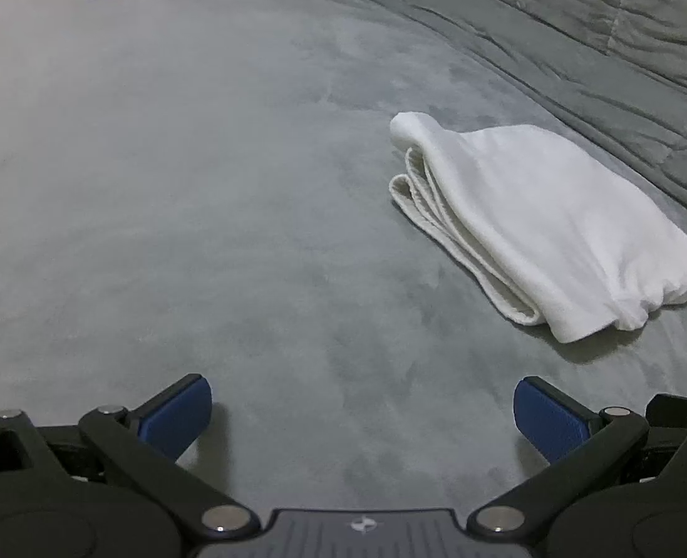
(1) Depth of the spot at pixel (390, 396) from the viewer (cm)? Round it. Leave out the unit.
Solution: 20
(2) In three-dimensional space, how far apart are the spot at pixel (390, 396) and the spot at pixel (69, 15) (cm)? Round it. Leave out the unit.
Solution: 72
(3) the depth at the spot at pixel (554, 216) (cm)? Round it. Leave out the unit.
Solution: 27
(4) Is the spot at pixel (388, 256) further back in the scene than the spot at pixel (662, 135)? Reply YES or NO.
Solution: NO
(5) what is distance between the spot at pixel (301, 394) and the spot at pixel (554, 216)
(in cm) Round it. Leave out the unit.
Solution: 19
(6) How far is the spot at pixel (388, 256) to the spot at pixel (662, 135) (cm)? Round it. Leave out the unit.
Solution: 31
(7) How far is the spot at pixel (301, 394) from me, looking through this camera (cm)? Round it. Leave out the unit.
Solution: 19
